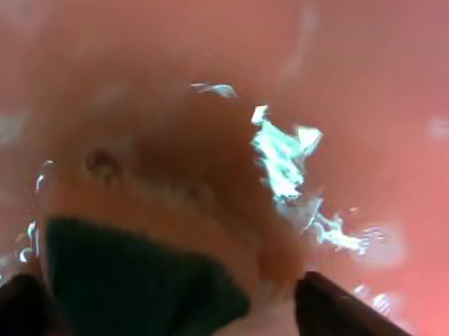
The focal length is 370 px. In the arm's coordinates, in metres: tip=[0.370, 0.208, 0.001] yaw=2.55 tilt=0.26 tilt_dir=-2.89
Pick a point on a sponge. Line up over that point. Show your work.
Sponge: at (143, 295)
Where the gripper would land: (168, 289)
Gap right in the picture ~ -0.008 m
Gap up in the picture ~ 0.006 m
Picture right, in the arm's axes = (cos(yaw), sin(yaw)) = (cos(2.55), sin(2.55)) = (-0.830, 0.558)
Picture up, in the arm's axes = (-sin(yaw), cos(yaw)) = (-0.558, -0.830)
Move = gap right * picture right + gap up * picture up = -0.008 * (-0.830, 0.558) + 0.006 * (-0.558, -0.830) = (0.003, -0.009) m
New position = tip + move = (0.370, 0.208) + (0.003, -0.009) = (0.373, 0.199) m
Length of the move = sqrt(0.003**2 + (-0.009)**2) = 0.009 m
Lined up to begin with (within 0.02 m)? 0.009 < 0.02, so yes
